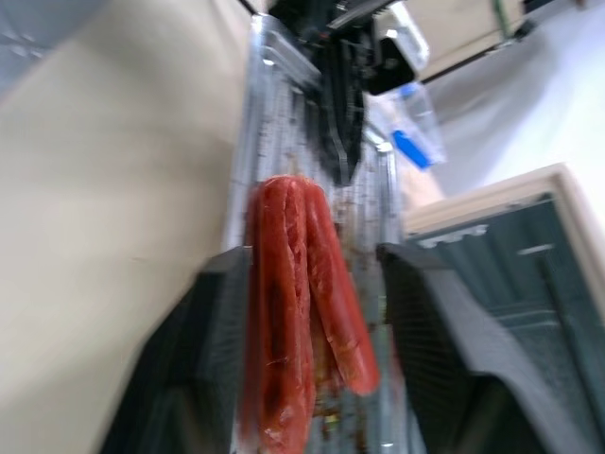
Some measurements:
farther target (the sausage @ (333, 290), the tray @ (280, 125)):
tray
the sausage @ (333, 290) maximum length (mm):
68
